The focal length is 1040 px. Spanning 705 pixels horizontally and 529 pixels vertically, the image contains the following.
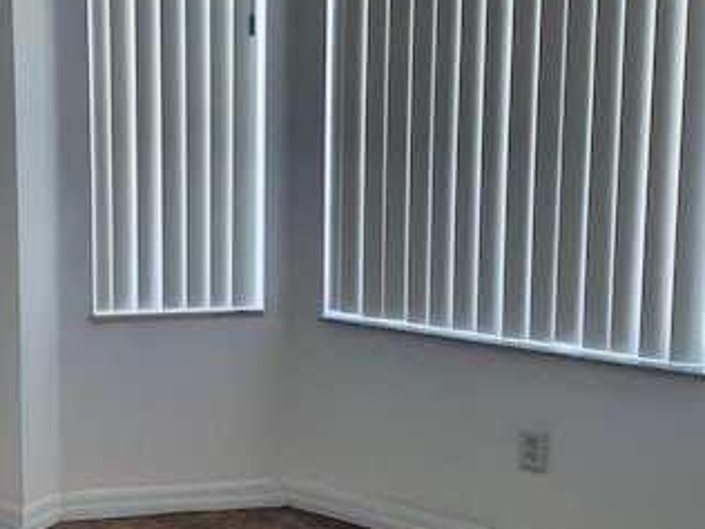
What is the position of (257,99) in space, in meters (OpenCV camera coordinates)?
(-0.28, -0.49, 3.03)

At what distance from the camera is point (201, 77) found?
2980 mm

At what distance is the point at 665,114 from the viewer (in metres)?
2.57

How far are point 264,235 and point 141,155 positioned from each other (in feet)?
1.44

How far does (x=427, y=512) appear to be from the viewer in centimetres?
304

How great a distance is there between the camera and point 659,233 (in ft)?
8.62

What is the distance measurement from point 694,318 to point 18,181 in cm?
179

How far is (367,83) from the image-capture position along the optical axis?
2937 millimetres

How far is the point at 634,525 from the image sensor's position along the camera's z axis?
2749mm

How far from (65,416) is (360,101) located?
4.15 feet

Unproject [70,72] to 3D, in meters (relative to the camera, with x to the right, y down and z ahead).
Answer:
(-0.80, -0.55, 2.88)

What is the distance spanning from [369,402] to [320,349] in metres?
0.22

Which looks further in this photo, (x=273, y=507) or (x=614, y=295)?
(x=273, y=507)

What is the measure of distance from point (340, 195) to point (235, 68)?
48cm

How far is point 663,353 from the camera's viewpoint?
2.66 metres

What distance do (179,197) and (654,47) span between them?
1.35 metres

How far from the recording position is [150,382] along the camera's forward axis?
3086mm

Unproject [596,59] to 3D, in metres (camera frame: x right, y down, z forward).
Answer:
(0.60, -0.51, 2.63)

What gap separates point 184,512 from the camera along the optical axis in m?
3.16
